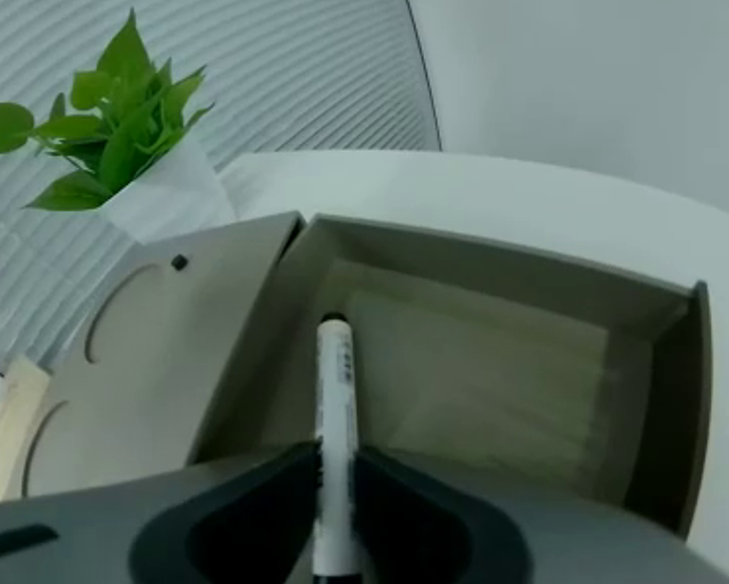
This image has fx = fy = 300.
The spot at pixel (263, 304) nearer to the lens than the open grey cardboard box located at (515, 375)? No
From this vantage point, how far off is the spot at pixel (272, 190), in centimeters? The camera is separated from the spot at pixel (272, 190) by 29.3 centimeters.
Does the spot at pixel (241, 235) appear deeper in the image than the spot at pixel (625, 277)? Yes
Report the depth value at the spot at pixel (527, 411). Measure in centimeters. In this image, the depth of the spot at pixel (527, 411) is roughly 10.4 centimeters.
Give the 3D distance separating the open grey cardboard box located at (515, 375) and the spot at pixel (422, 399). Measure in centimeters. The 3D distance between the open grey cardboard box located at (515, 375) and the spot at pixel (422, 399) comes to 4.0 centimeters.
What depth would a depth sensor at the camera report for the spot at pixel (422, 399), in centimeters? Relative to the camera, the spot at pixel (422, 399) sits at a depth of 12.1 centimeters.
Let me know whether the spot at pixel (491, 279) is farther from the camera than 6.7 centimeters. Yes
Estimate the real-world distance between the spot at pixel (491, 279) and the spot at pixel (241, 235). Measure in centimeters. The distance separating the spot at pixel (491, 279) and the spot at pixel (241, 235) is roughly 13.4 centimeters.
